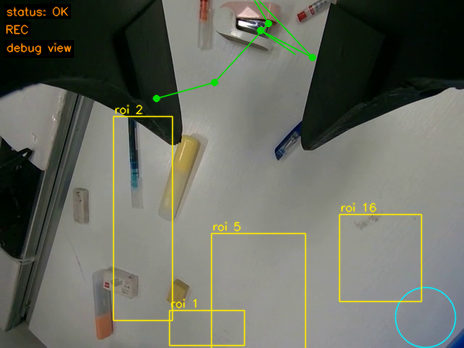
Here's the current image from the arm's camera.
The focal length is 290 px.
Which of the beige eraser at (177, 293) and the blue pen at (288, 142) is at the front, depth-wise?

blue pen

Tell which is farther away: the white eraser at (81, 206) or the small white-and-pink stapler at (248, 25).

white eraser

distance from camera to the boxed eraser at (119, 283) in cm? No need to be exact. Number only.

43

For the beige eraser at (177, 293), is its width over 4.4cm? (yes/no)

No.

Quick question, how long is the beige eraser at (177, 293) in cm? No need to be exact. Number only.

4

